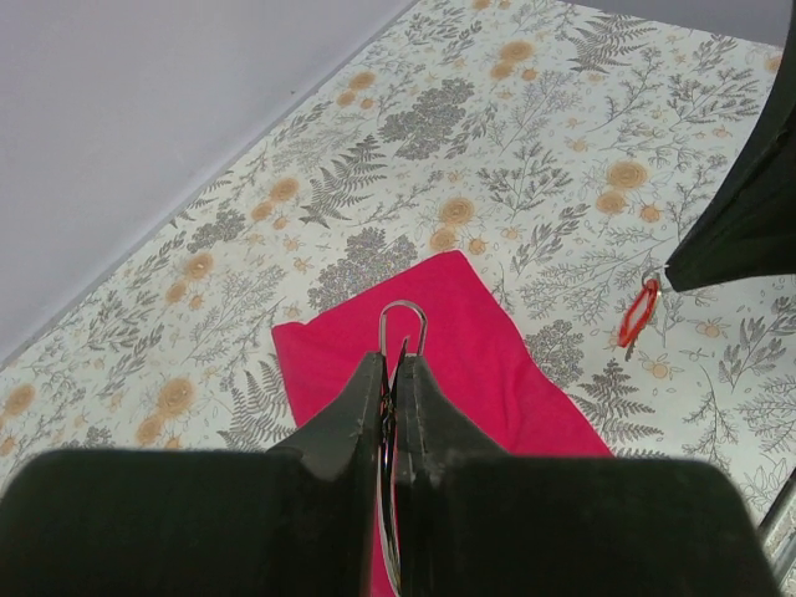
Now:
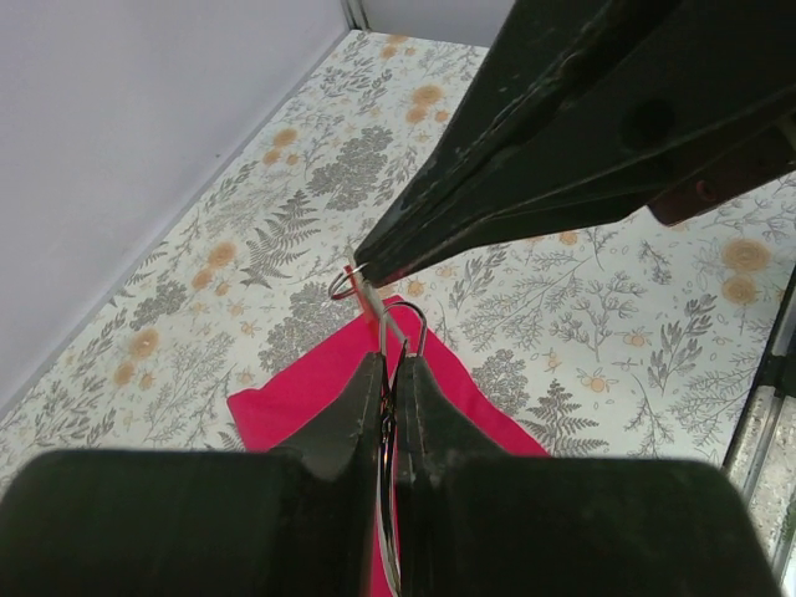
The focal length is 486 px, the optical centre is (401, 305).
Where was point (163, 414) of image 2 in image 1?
[208, 336]
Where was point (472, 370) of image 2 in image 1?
[525, 336]
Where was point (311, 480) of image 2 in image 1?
on the gripper
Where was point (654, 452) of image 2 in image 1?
[714, 449]
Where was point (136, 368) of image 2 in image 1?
[187, 289]
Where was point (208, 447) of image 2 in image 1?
[247, 374]
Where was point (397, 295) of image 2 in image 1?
[457, 250]
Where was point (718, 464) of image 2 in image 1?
[784, 474]
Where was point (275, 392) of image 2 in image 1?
[320, 330]
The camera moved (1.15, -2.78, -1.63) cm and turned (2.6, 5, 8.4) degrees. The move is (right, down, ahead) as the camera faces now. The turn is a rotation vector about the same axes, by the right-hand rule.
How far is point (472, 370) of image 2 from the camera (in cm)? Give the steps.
Same point in image 1: (525, 336)
Lens distortion: small
With the camera's turn undone = (525, 336) rotated by (-2.6, -5, -8.4) degrees = (486, 342)
Disparity in y = 342 - 370 = -28 px
Pixels from centre = 342 - 305 = 37 px
Depth = (focal length * move down - pixels from centre * move ahead) / disparity = (486 * (-2.78) - 37 * (-1.63)) / (-28) = (-1351.08 - (-60.31)) / (-28) = -1290.77 / (-28) = 46.1 cm
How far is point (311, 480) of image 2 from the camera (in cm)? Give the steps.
Same point in image 1: it moves with the camera, so can't triangulate
Depth ≈ 4.0 cm
